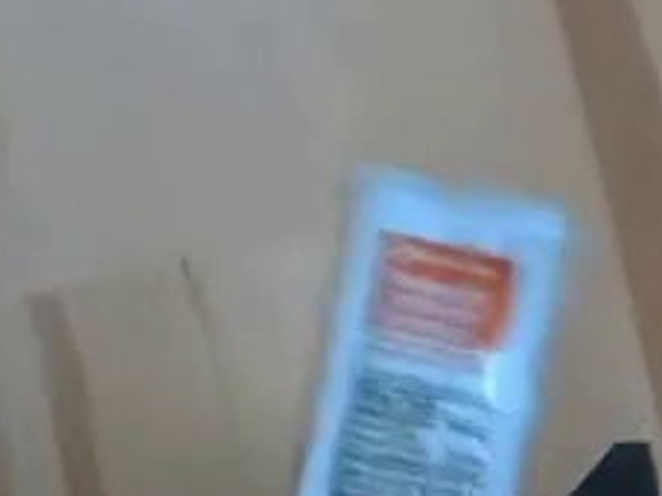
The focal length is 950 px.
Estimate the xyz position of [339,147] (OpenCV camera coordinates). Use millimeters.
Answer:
(2, -16, 159)

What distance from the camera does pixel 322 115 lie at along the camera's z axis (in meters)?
0.160

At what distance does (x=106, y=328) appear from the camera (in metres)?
0.160

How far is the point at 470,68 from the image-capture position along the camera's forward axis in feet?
0.516

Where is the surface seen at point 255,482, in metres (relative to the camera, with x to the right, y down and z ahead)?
(-0.011, 0.037, 0.153)

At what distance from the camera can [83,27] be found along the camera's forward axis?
168 millimetres

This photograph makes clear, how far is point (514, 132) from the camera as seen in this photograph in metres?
0.155

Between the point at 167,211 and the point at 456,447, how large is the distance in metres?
0.059

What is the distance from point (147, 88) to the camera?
0.165 metres

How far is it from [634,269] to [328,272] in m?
0.049

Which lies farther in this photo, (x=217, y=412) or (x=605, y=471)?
(x=217, y=412)

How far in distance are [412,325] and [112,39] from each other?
0.066m

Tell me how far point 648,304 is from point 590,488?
6.9cm

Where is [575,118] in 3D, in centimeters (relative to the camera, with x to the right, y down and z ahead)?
(4.0, -2.2, 15.3)

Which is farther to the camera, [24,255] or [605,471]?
[24,255]

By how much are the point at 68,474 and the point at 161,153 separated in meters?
0.052

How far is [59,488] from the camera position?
0.157 m

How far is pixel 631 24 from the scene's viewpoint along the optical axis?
0.154m

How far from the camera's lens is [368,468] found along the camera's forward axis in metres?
0.150

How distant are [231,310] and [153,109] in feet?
0.114
